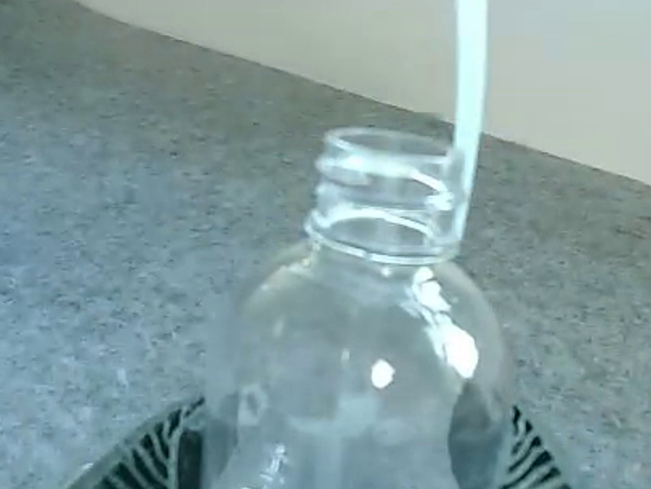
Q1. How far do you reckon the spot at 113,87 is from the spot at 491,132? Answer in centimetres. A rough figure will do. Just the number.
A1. 27

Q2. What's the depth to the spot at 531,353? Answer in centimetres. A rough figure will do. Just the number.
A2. 31

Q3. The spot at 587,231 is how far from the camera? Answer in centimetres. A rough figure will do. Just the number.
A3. 40

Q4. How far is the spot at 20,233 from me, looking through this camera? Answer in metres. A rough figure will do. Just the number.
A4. 0.37

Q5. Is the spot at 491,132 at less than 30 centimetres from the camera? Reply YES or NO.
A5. NO

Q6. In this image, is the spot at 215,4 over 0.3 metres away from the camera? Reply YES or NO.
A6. YES

